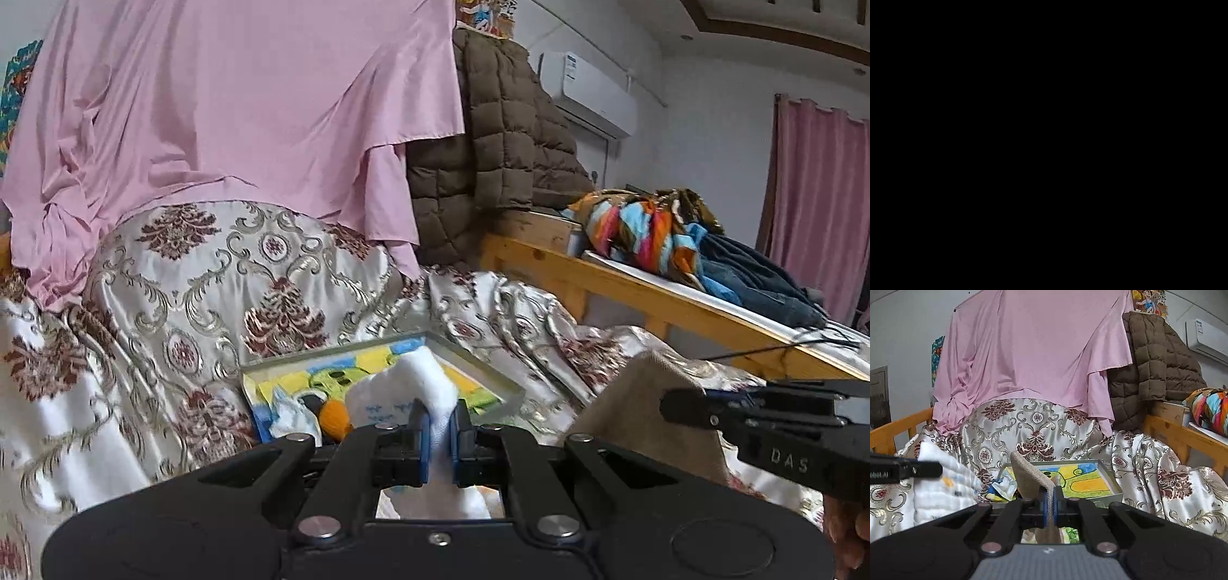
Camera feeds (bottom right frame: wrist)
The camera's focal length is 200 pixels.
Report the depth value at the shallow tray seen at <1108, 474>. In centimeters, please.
About 59.6 centimeters.

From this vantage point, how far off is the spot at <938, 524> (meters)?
It's roughly 0.067 meters from the lens.

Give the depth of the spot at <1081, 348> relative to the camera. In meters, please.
It's about 1.151 meters away.

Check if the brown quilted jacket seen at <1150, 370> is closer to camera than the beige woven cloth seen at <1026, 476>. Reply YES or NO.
NO.

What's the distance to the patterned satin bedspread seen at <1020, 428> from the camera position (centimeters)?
About 80.3 centimeters.

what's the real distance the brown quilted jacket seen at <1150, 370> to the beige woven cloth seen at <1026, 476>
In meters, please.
Best guess: 0.813 meters.

